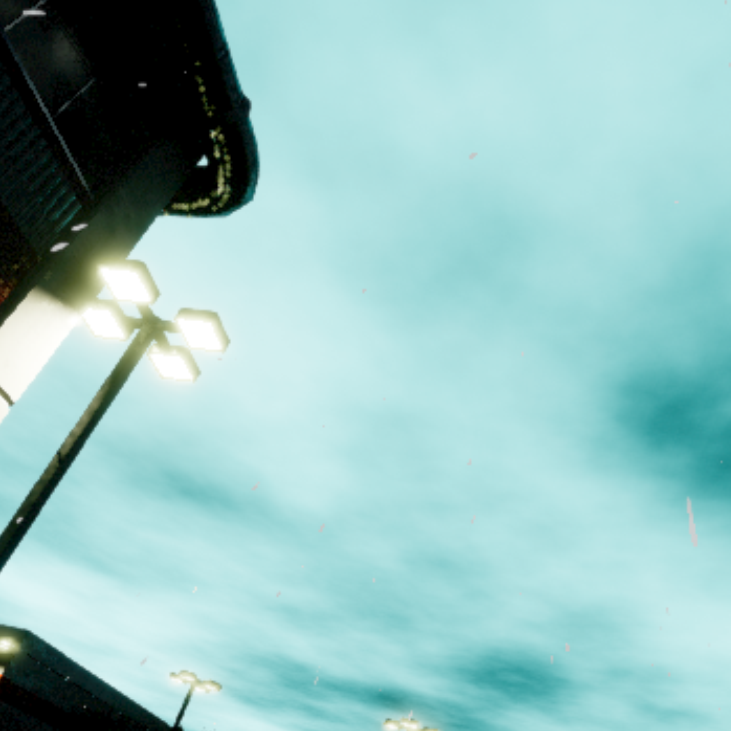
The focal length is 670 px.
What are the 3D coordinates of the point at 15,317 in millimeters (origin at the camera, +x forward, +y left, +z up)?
(10053, 4678, 500)

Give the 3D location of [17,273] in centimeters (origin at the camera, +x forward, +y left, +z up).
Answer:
(1035, 474, 112)

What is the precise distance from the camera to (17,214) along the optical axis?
33.9 feet

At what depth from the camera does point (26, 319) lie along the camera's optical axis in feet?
33.6

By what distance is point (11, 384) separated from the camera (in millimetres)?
10012

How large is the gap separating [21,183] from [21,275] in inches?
48.7

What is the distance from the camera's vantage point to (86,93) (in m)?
11.7

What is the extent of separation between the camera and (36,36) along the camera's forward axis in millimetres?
10718

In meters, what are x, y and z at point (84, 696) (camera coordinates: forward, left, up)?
(41.13, 17.07, -20.83)

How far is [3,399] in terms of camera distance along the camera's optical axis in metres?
9.93

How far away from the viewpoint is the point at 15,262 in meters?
10.3

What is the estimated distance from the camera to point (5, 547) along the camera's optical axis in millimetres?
8966

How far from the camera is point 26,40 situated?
10546 mm
